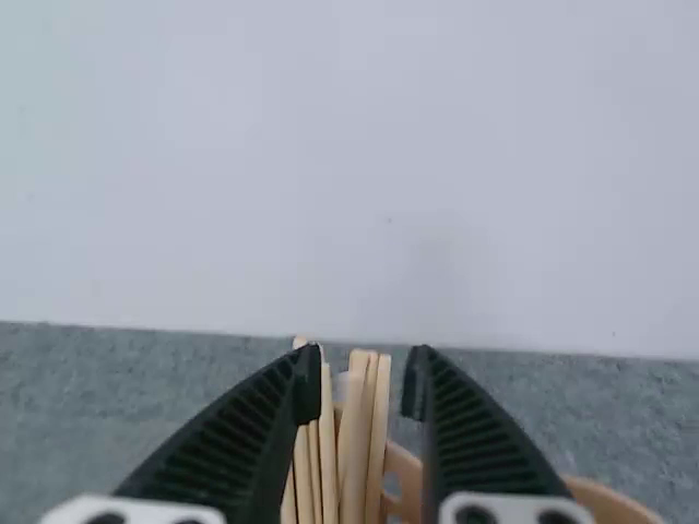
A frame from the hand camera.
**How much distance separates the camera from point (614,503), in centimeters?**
14.2 cm

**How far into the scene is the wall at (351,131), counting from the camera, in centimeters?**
34.1 cm

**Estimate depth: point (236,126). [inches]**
13.2 in

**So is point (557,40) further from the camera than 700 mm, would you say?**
No

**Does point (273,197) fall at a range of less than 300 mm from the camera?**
No

